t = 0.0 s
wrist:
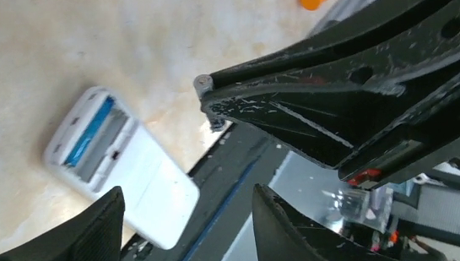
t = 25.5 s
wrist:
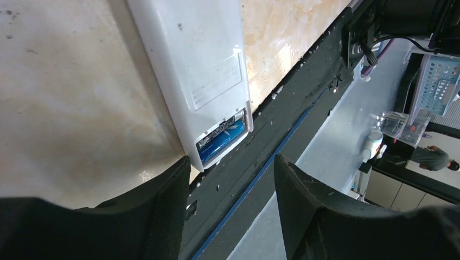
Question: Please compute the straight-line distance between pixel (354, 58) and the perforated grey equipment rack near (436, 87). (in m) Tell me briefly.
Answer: Looks like 0.534 m.

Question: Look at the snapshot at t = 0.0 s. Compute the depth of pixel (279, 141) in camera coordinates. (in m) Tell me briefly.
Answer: Close to 0.203 m.

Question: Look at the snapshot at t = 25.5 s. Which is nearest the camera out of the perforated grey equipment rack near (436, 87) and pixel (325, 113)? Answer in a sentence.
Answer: The nearer one is pixel (325, 113).

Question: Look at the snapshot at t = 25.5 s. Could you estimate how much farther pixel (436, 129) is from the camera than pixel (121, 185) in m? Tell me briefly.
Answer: Something like 3.840 m.

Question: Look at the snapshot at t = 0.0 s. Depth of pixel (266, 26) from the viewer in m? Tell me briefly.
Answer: 0.378 m, roughly.

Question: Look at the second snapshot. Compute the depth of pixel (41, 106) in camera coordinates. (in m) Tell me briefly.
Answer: Somewhere near 0.090 m.

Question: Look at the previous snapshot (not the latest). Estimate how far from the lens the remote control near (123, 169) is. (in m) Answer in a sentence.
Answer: Its depth is about 0.206 m.

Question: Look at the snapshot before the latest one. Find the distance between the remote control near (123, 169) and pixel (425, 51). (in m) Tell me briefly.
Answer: About 0.156 m, straight-line.

